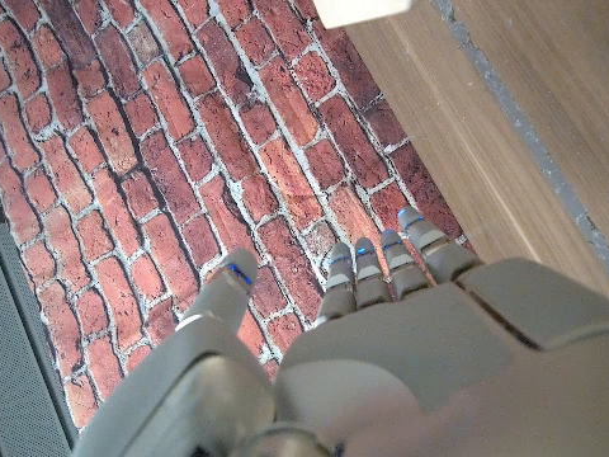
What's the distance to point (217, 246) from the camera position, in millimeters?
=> Roughly 563 mm.
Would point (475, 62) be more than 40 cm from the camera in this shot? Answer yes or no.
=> No
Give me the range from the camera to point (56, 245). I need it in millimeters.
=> The camera is 655 mm from point (56, 245).
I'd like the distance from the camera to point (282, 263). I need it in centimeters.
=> Point (282, 263) sits about 53.2 cm away.
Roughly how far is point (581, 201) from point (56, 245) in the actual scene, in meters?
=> I'd say 0.870 m.
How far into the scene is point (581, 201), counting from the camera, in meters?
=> Roughly 0.202 m.
